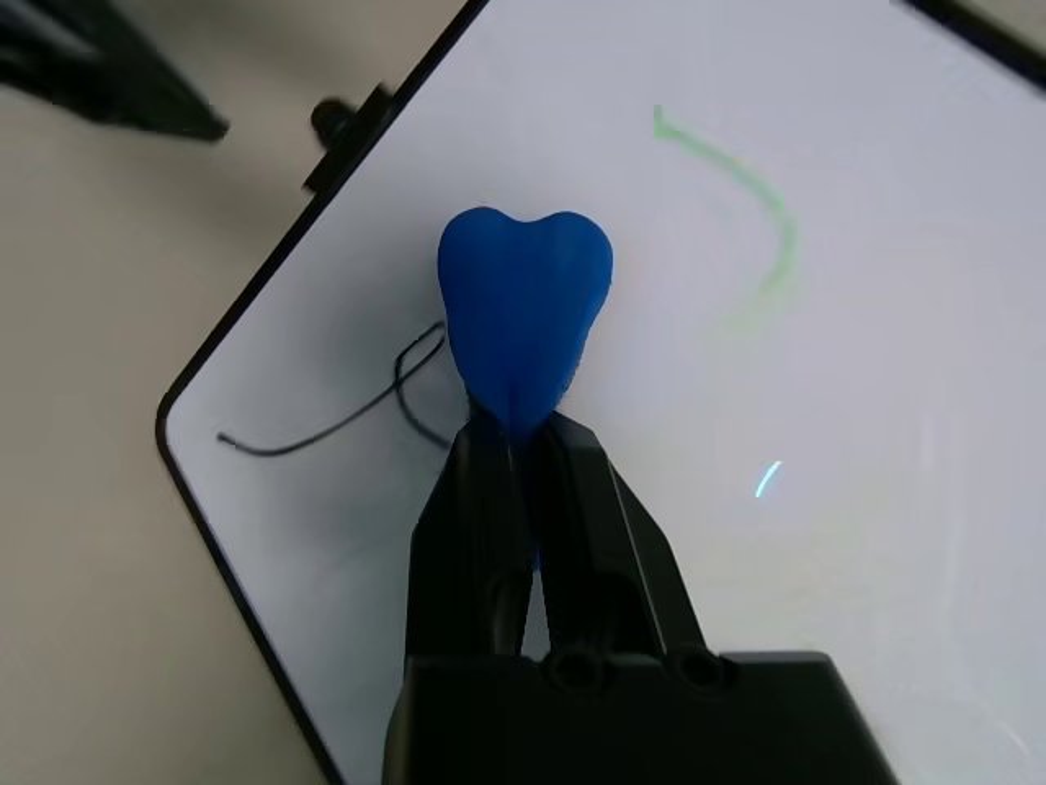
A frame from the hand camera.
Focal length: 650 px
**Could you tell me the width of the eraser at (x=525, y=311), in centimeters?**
The estimated width of the eraser at (x=525, y=311) is 2.7 cm.

